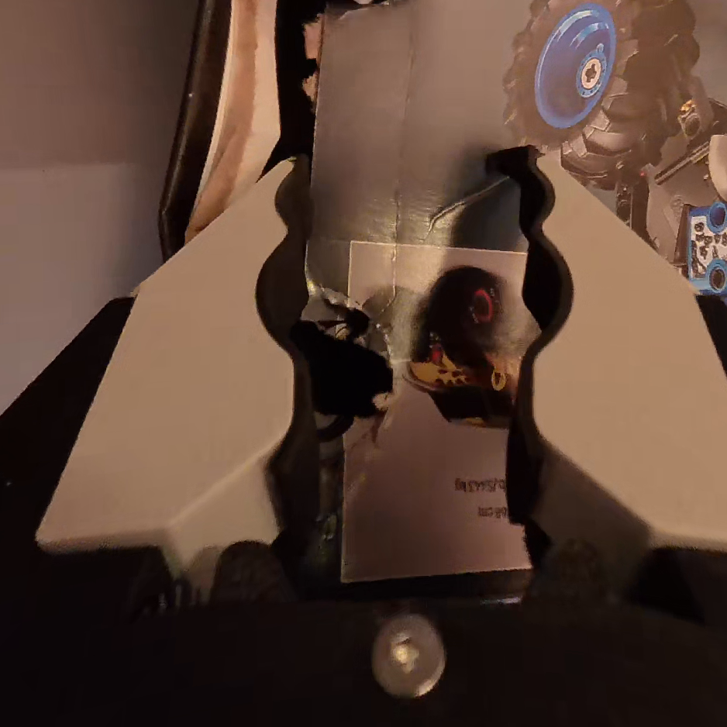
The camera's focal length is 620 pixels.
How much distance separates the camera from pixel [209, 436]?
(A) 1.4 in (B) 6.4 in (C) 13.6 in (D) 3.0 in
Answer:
D
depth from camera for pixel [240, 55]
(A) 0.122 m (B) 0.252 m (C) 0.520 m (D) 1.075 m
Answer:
A
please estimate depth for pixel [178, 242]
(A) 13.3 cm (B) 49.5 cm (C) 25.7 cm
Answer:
A
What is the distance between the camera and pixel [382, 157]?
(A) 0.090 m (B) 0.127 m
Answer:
B
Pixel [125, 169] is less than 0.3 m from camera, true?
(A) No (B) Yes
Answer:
B
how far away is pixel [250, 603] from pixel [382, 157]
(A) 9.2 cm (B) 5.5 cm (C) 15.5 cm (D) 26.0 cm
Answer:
A
